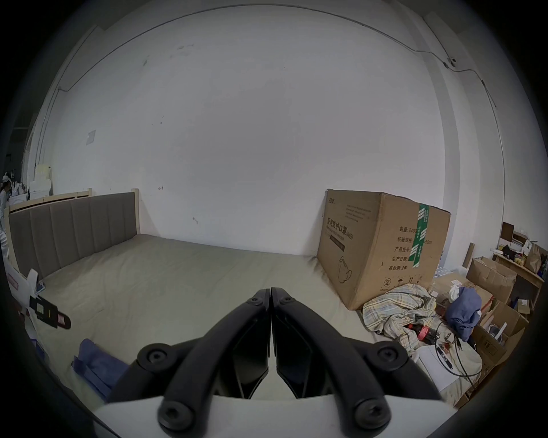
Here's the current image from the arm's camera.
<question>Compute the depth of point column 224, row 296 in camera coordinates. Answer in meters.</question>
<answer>About 0.60 m</answer>
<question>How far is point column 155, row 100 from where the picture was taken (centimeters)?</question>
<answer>About 90 cm</answer>
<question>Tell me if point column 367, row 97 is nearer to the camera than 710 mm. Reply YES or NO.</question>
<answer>NO</answer>
